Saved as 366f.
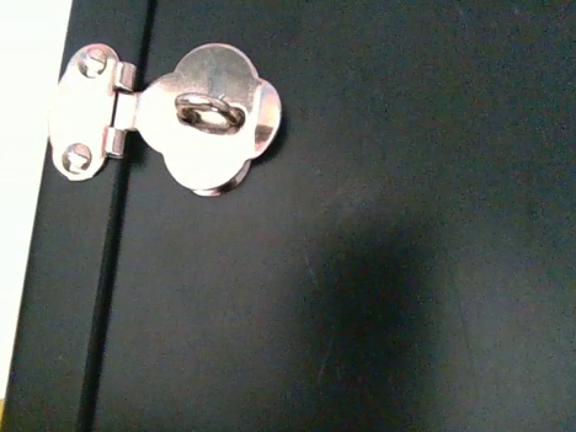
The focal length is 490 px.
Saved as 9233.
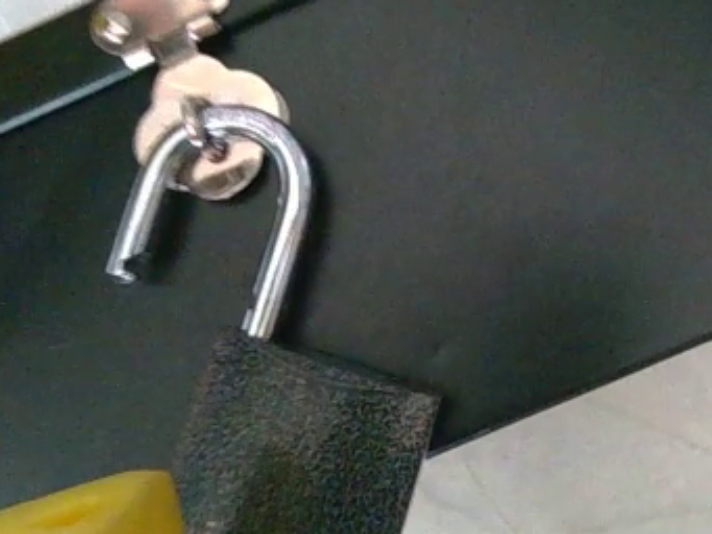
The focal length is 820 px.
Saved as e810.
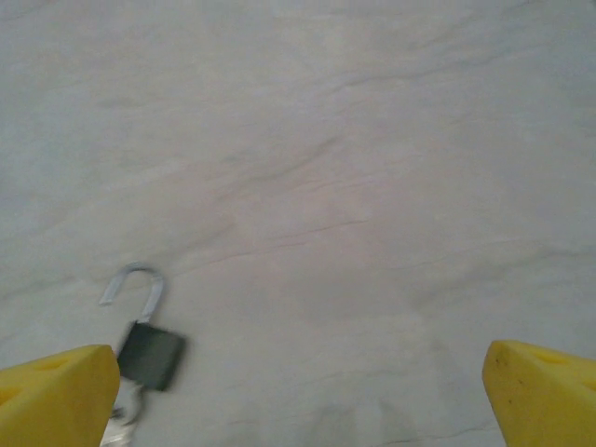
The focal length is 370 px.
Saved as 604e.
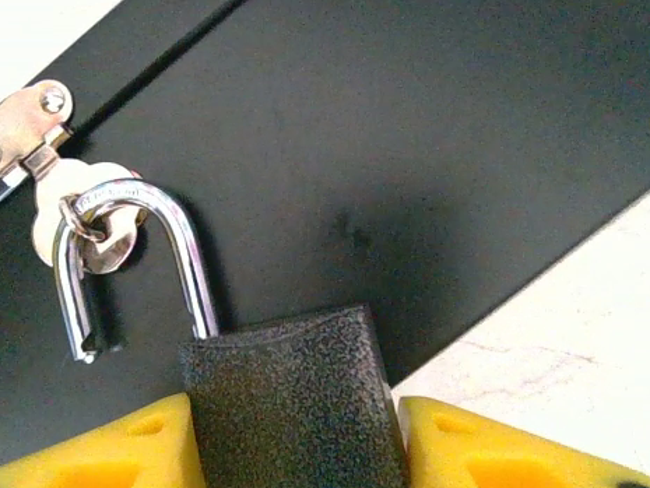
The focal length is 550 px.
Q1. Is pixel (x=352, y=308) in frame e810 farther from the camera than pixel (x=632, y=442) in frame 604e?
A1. No.

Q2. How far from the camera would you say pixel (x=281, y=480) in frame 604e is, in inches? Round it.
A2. 3in.

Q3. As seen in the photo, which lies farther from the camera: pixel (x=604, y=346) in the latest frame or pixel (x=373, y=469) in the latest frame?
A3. Pixel (x=604, y=346) in the latest frame.

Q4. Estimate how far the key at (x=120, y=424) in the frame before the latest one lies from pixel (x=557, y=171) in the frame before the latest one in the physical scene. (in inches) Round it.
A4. 12in.

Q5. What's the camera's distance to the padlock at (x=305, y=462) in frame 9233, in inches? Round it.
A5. 4in.

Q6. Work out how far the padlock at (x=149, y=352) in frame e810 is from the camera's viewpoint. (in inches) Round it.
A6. 7in.

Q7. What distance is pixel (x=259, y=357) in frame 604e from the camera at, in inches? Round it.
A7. 3in.

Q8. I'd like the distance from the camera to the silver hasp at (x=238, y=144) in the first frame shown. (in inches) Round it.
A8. 3in.

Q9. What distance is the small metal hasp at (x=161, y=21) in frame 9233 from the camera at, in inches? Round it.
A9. 5in.

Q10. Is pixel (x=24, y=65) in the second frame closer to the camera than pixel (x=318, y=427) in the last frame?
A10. No.

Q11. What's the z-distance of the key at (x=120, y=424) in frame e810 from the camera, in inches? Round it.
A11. 7in.

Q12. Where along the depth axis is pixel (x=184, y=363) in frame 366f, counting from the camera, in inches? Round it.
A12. 3in.

